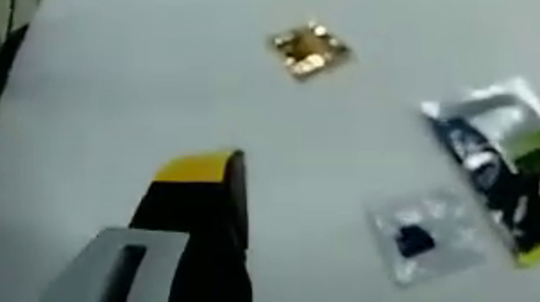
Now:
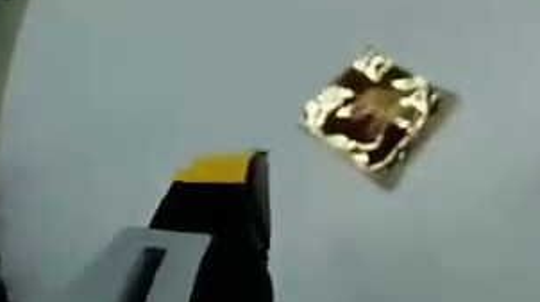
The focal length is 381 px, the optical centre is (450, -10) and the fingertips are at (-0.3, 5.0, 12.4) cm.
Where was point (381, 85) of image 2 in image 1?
[319, 37]
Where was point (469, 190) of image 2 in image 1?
[343, 96]
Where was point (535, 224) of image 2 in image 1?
[373, 122]
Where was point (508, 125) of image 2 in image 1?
[379, 74]
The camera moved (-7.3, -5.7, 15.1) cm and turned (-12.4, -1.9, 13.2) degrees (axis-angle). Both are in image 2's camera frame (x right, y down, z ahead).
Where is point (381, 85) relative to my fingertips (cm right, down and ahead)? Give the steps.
Match in image 1: (319, 37)
Lens distortion: small
With the camera's turn undone = (319, 37) rotated by (12.4, 1.9, -13.2) degrees = (339, -18)
Parallax in y = -18 - 85 = -103 px
Pixels from centre = -18 - (-10) = -8 px
Depth = (focal length * move down - pixels from centre * move ahead) / parallax = (381 * (-5.7) - (-8) * 15.1) / (-103) = (-2171.7 - (-120.8)) / (-103) = -2050.9 / (-103) = 19.9 cm
Right of the camera: about -3.7 cm
Down from the camera: about 5.1 cm
Offset = (right, down, depth) - fingertips = (-3.7, 5.1, 19.9) - (-0.3, 5.0, 12.4) = (-3.4, 0.1, 7.5) cm
Between the fingers? no
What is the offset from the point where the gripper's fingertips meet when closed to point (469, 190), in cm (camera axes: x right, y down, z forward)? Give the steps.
Match in image 1: (343, 96)
Lens distortion: noticeable, but triangulation still works here
With the camera's turn undone = (343, 96) rotated by (12.4, 1.9, -13.2) degrees = (377, 30)
Parallax in y = 30 - 190 = -160 px
Pixels from centre = 30 - (-10) = 40 px
Depth = (focal length * move down - pixels from centre * move ahead) / parallax = (381 * (-5.7) - 40 * 15.1) / (-160) = (-2171.7 - 604) / (-160) = -2775.7 / (-160) = 17.3 cm
Right of the camera: about 1.0 cm
Down from the camera: about 10.1 cm
Offset = (right, down, depth) - fingertips = (1.0, 10.1, 17.3) - (-0.3, 5.0, 12.4) = (1.3, 5.1, 4.9) cm
Between the fingers? no
